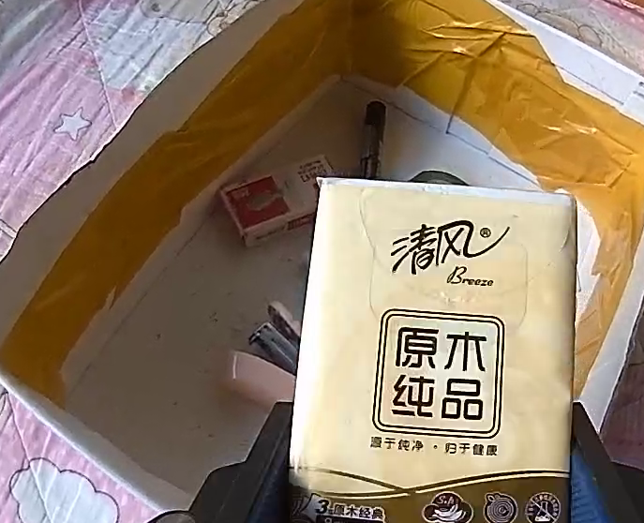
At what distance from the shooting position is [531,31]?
29.4 cm

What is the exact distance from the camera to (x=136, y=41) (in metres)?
0.429

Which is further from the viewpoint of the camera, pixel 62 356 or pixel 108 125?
pixel 108 125

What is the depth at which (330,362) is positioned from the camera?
0.104 meters

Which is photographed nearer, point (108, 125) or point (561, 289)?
point (561, 289)

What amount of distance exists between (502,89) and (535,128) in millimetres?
34

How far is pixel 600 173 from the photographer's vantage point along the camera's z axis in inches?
13.33

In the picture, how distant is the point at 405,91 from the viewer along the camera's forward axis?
387 mm

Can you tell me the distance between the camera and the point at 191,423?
0.938ft

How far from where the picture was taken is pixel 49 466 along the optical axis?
0.879 feet

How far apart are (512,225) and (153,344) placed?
243mm

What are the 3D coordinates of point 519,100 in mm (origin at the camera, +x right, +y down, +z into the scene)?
(122, -103, 339)

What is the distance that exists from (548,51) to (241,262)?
217mm

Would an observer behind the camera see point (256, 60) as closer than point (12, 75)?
Yes

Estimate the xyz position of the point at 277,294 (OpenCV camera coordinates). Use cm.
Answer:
(-2.6, 1.9, 32.6)

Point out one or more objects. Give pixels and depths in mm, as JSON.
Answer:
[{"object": "yellow tissue pack", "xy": [433, 372], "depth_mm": 100}]

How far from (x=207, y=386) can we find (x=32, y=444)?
0.106 metres

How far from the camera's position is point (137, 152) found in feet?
0.834
